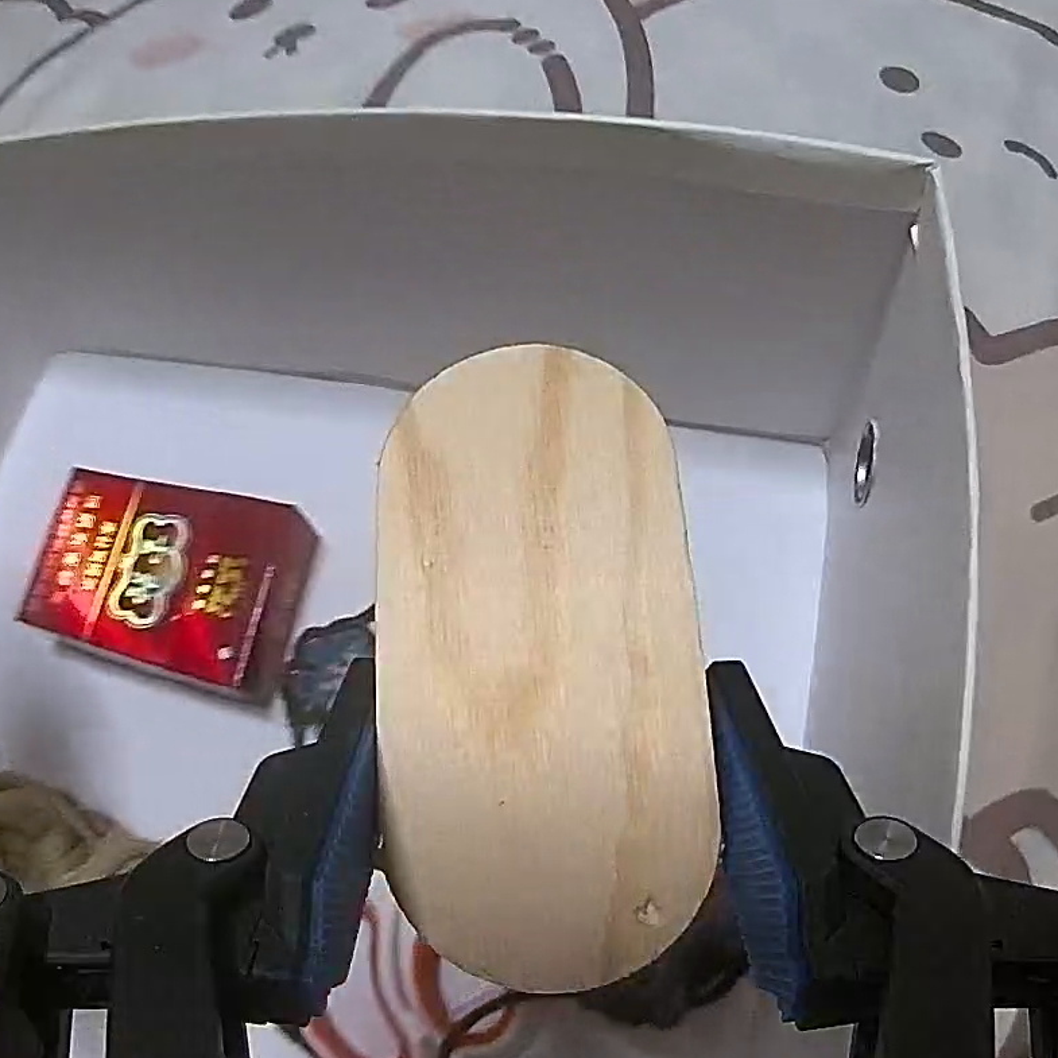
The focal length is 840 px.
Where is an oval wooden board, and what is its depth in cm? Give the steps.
Position in the image: (545, 737)
Endpoints: (377, 681), (702, 656)
Size in the image = sqrt((702 - 377)^2 + (681 - 656)^2) = 326 px
Physical size: about 4.1 cm
Distance from the camera = focal length * physical size / size in the image = 840 * 4.1 / 326 = 10.6 cm
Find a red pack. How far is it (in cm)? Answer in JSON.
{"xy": [178, 580], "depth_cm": 21.9}
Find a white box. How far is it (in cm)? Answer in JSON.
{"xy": [171, 299], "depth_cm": 24.2}
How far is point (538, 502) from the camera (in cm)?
11.2
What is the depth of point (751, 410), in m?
0.23
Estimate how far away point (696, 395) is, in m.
0.23
